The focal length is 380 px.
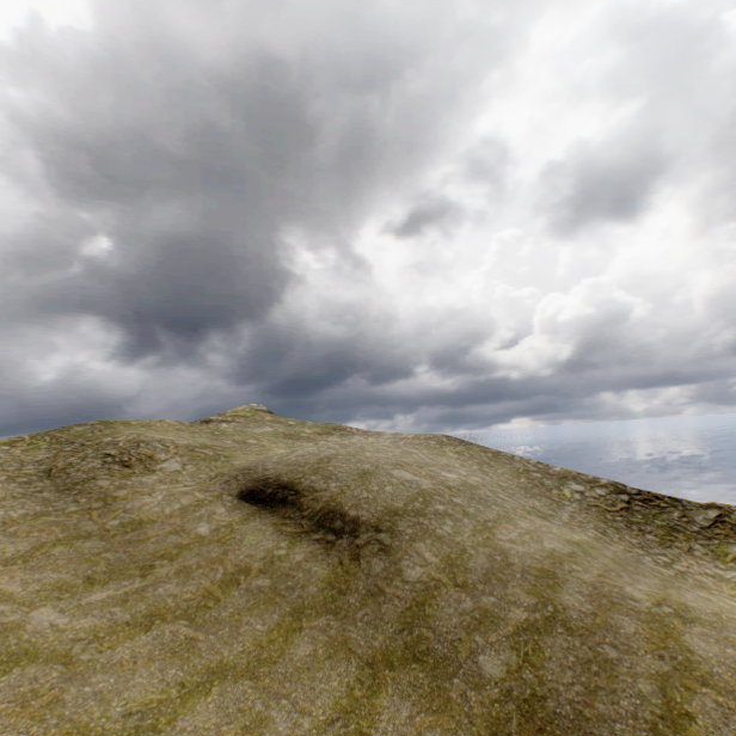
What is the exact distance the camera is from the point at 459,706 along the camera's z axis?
901cm

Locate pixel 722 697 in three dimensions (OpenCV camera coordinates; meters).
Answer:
(8.06, 7.56, 8.75)

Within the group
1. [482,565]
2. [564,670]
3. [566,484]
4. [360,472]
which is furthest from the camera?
[566,484]

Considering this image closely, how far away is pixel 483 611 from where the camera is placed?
11645 millimetres

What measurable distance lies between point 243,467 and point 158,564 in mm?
9643

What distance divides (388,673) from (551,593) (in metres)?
5.84

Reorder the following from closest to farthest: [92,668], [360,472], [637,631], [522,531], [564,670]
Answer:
[92,668] < [564,670] < [637,631] < [522,531] < [360,472]

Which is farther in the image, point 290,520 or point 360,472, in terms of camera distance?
point 360,472

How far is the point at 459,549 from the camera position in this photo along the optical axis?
14898 millimetres

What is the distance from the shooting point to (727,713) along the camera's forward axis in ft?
27.5

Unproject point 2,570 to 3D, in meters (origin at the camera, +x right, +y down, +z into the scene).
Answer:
(-11.96, 6.73, 12.30)

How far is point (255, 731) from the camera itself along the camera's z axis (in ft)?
26.8

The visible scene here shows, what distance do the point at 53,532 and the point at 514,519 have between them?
67.0 feet

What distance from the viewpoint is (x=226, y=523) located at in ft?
55.6

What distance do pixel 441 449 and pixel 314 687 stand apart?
2726 centimetres

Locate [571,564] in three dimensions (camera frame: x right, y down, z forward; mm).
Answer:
(7564, 7422, 14262)

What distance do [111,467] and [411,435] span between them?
27320mm

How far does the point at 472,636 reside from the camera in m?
10.8

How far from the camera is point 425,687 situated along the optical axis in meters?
9.48

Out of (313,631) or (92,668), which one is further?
(313,631)

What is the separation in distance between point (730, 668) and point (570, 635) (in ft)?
11.5

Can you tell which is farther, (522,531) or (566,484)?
(566,484)

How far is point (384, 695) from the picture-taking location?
366 inches
